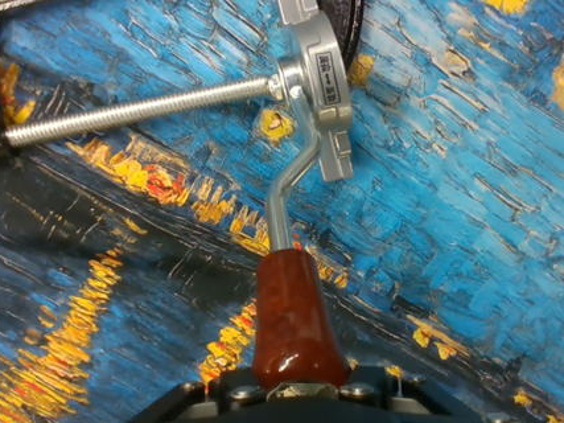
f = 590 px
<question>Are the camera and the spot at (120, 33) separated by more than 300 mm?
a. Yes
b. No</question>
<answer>a</answer>
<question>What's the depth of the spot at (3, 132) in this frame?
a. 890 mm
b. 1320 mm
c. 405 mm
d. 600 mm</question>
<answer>c</answer>
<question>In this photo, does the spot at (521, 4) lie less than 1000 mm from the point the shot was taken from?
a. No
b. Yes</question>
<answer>b</answer>
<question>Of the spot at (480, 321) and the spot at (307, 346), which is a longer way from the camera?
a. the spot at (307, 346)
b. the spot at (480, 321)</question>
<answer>b</answer>
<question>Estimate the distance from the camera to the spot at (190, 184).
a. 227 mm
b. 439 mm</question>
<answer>b</answer>
